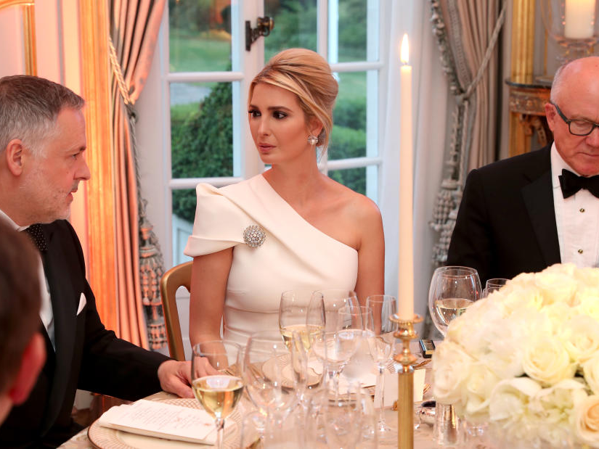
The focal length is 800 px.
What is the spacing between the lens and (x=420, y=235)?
4561 millimetres

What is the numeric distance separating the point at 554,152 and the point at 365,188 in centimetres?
194

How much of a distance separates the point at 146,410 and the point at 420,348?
764mm

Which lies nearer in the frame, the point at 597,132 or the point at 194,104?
the point at 597,132

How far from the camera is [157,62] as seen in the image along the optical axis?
3881mm

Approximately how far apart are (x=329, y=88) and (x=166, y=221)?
1.60 meters

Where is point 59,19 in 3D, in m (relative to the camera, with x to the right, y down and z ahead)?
(-1.01, -0.86, 3.36)

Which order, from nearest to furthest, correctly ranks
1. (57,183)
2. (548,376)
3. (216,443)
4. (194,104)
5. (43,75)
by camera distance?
(548,376)
(216,443)
(57,183)
(43,75)
(194,104)

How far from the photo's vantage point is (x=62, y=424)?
207 centimetres

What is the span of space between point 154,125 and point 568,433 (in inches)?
122

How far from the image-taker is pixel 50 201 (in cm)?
209

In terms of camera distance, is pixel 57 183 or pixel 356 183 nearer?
pixel 57 183

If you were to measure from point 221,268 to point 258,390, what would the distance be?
124 centimetres

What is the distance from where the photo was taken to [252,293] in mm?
2610

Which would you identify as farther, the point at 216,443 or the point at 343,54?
the point at 343,54

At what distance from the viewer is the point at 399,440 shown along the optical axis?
3.89 ft

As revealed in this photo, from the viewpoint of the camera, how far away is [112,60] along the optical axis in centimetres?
357

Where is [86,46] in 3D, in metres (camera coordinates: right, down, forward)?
(-0.91, -0.76, 3.42)

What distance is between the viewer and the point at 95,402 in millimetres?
3344

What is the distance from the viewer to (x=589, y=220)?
2.76 m

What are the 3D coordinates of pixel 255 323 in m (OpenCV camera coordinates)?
(-0.15, 0.33, 2.64)

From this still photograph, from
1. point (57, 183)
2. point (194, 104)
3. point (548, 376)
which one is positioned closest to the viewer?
point (548, 376)

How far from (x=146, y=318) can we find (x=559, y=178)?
2.01m
